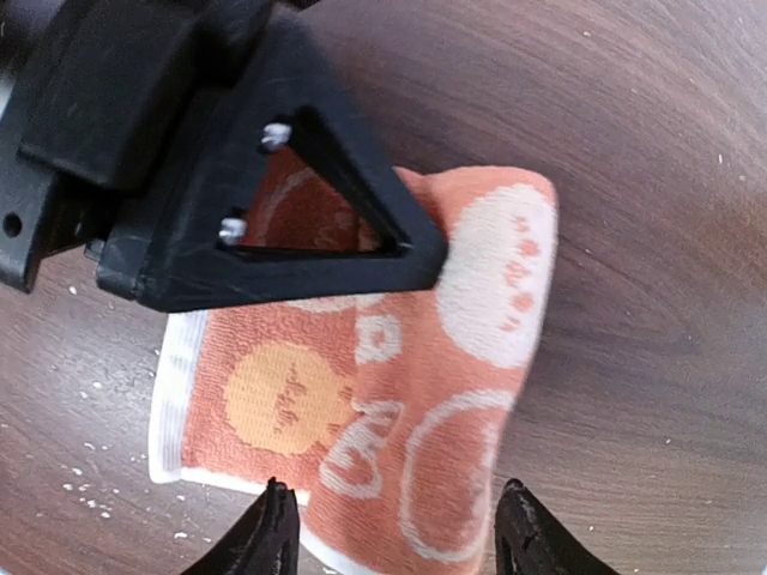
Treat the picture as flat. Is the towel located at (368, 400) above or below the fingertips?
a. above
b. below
a.
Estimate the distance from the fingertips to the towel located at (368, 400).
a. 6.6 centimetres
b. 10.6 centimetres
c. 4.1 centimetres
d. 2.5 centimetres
c.
